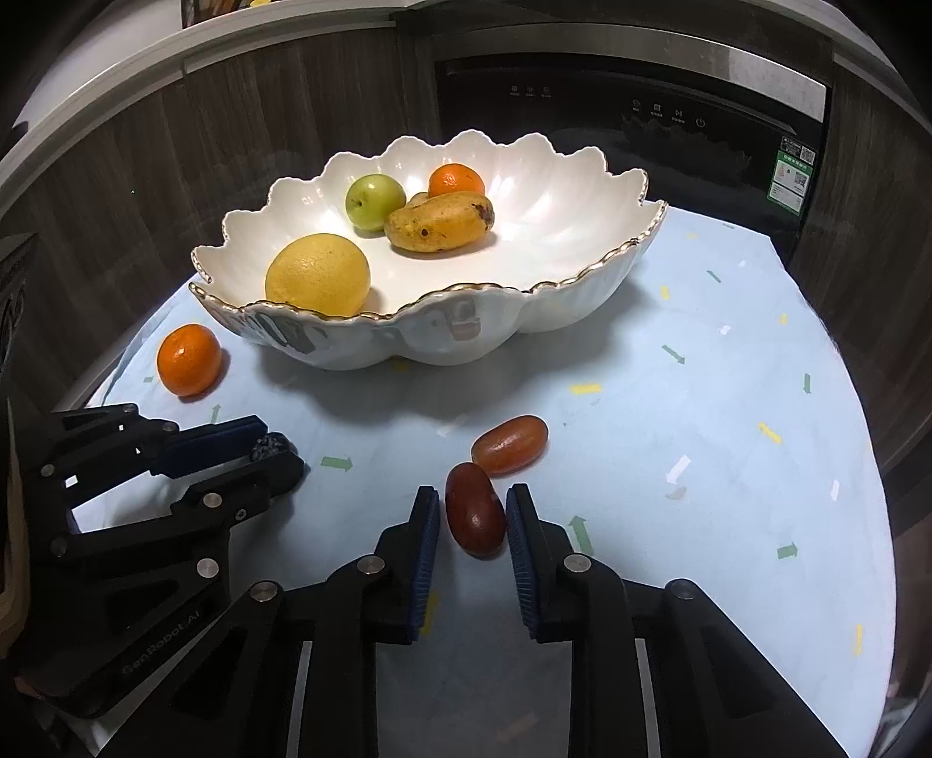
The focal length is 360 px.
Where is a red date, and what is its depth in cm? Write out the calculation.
Pixel: (473, 506)
Edge pixels: (447, 517), (500, 502)
Span in pixels = sqrt((500 - 447)^2 + (517 - 502)^2) = 55 px
Real span: about 1.8 cm
Depth = focal length * real span / span in pixels = 360 * 1.8 / 55 = 11.8 cm
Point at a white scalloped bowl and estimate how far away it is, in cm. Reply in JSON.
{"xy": [571, 230], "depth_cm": 22.5}
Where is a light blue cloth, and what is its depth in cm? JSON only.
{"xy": [710, 293], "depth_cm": 19.8}
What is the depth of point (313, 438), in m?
0.151
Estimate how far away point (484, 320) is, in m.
0.108
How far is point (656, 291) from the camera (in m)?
0.202
